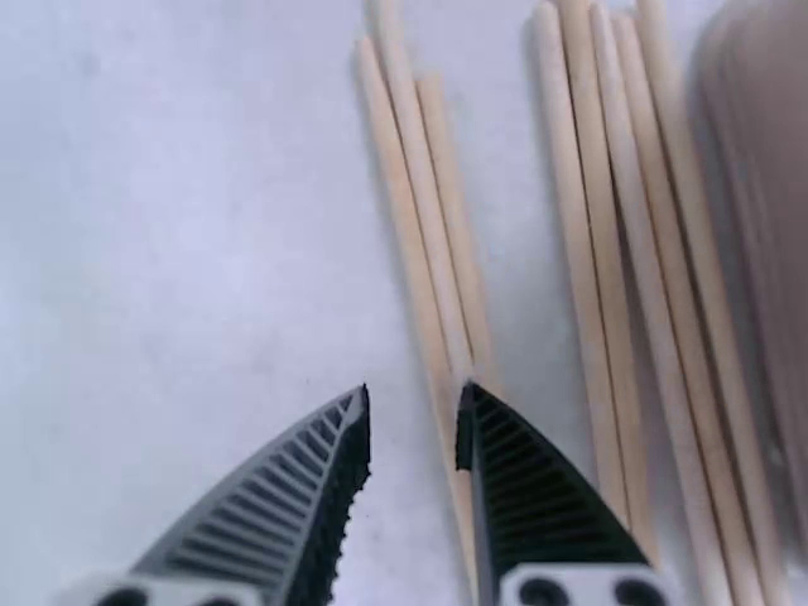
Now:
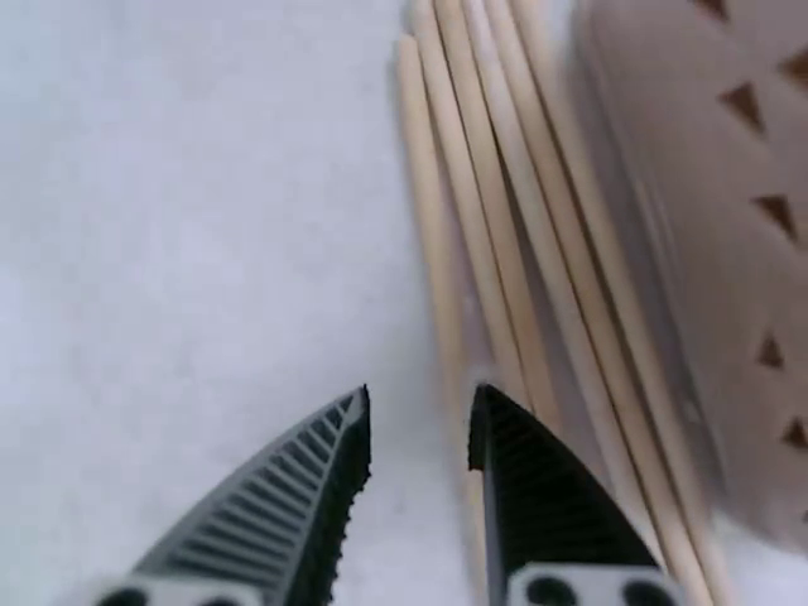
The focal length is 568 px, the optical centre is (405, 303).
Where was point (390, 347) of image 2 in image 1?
[480, 360]
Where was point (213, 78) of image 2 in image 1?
[334, 78]
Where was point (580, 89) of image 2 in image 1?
[700, 127]
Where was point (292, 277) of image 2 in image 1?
[389, 280]
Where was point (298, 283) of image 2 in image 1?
[395, 287]
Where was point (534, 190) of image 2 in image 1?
[644, 221]
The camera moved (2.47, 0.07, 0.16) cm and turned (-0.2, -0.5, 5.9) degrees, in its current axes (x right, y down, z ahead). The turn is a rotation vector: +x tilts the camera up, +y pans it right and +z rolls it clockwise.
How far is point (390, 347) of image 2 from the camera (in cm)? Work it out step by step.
In image 1: (480, 360)
Lens distortion: small
With the camera's turn undone = (480, 360) rotated by (0.2, 0.5, -5.9) degrees = (490, 350)
Disparity in x = 490 − 390 = 100 px
Pixels from centre = 490 − 405 = 85 px
Depth = (focal length × move right − pixels from centre × move ahead) / disparity = (568 × 2.47 − 85 × 0.16) / 100 = (1402.96 − 13.6) / 100 = 1389.36 / 100 = 13.9 cm
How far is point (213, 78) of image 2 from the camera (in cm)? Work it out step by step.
In image 1: (334, 78)
Lens distortion: small
With the camera's turn undone = (334, 78) rotated by (0.2, 0.5, -5.9) degrees = (316, 84)
Disparity in x = 316 − 213 = 103 px
Pixels from centre = 316 − 405 = -89 px
Depth = (focal length × move right − pixels from centre × move ahead) / disparity = (568 × 2.47 − (-89) × 0.16) / 103 = (1402.96 − (-14.24)) / 103 = 1417.2 / 103 = 13.8 cm
